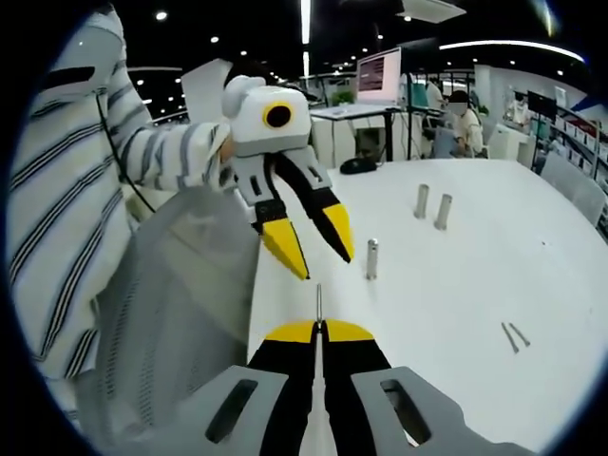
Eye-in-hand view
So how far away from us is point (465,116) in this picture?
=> About 132.2 centimetres.
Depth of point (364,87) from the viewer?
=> Approximately 70.9 centimetres.
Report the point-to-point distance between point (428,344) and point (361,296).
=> Straight line: 10.7 centimetres.
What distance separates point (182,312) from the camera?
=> Its depth is about 19.9 centimetres.
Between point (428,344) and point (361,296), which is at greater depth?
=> It would be point (361,296).
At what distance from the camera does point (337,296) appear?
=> Roughly 25.1 centimetres.
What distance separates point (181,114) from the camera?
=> I'd estimate 378.1 centimetres.
